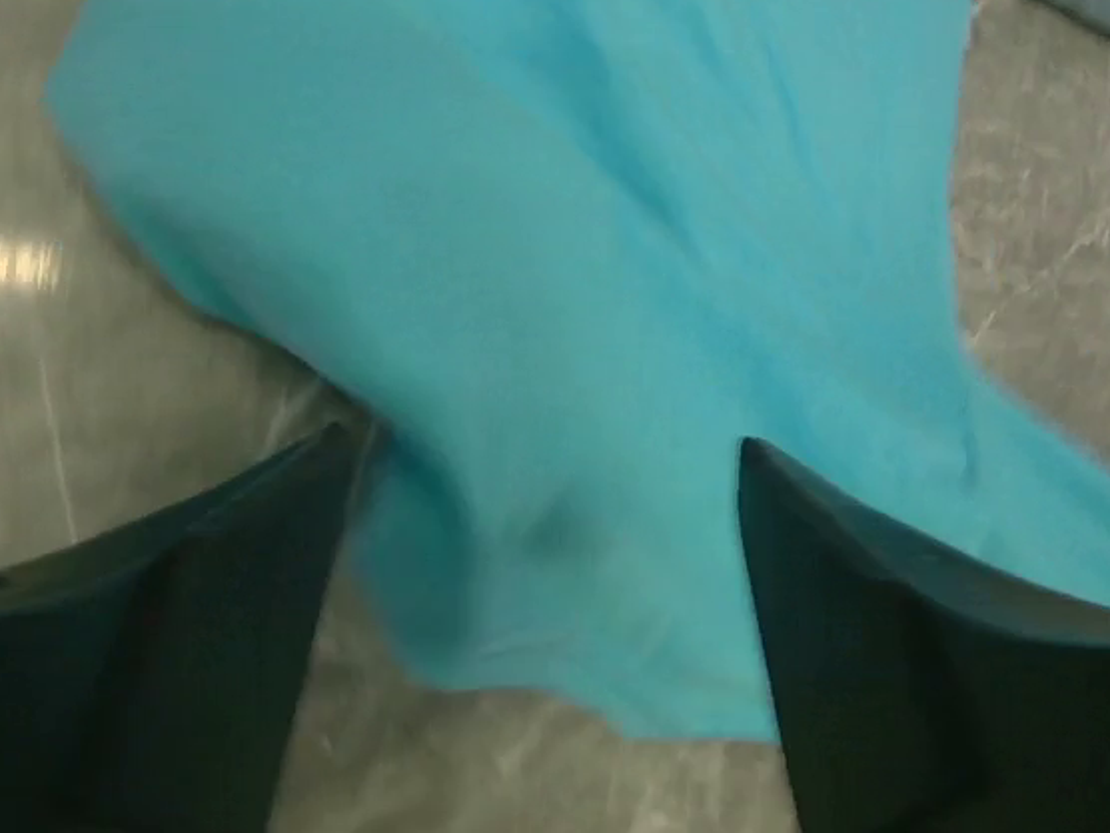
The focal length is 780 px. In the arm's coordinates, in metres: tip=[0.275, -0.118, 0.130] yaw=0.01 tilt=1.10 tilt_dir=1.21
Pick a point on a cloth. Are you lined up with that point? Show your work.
Cloth: at (567, 162)
Where the gripper would land if it went straight down: (341, 445)
Gap right in the picture ≈ 0.068 m
Gap up in the picture ≈ 0.098 m
Picture right, in the arm's axes = (cos(yaw), sin(yaw)) = (cos(0.01), sin(0.01)) = (1.000, 0.010)
Picture up, in the arm's axes = (-sin(yaw), cos(yaw)) = (-0.010, 1.000)
Move = gap right · picture right + gap up · picture up = 0.068 · (1.000, 0.010) + 0.098 · (-0.010, 1.000) = (0.067, 0.099) m
Target = tip + move = (0.275, -0.118) + (0.067, 0.099) = (0.342, -0.019) m
Distance to move = √(0.067² + 0.099²) = 0.120 m
Lined up (within 0.02 m)? 0.120 ≥ 0.02, so no
